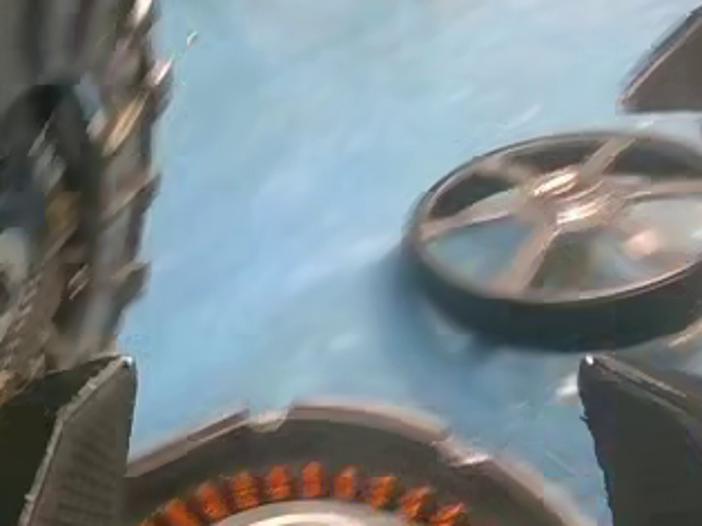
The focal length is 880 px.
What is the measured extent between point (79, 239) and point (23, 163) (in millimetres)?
23

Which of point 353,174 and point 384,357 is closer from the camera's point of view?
point 384,357

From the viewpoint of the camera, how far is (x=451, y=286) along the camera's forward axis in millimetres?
222

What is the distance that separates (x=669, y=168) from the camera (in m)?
0.245

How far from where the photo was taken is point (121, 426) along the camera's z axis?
4.21 inches

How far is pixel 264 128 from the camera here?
0.298 meters

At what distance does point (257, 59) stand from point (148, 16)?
23.1 centimetres

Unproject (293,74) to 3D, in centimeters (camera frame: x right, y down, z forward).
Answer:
(-2.2, -7.1, 33.5)

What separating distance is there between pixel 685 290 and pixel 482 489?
0.098 metres

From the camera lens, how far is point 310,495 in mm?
139

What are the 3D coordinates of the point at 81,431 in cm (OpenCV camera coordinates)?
(-2.7, 1.7, 8.5)

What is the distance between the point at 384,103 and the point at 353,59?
0.040 metres

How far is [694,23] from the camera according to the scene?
0.670 feet

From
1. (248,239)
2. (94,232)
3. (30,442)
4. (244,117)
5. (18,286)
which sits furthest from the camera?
(244,117)

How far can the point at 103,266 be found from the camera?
127 mm

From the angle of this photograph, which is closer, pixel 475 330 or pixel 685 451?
pixel 685 451

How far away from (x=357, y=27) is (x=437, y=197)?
0.155m

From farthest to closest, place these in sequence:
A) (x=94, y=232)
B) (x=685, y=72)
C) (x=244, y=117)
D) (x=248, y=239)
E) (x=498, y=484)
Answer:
1. (x=244, y=117)
2. (x=248, y=239)
3. (x=685, y=72)
4. (x=498, y=484)
5. (x=94, y=232)

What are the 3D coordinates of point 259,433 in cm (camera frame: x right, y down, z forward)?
(-1.6, 2.9, 14.7)

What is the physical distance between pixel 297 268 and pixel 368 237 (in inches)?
1.01

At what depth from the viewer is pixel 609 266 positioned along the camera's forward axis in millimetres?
224

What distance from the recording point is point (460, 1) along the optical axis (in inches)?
16.07
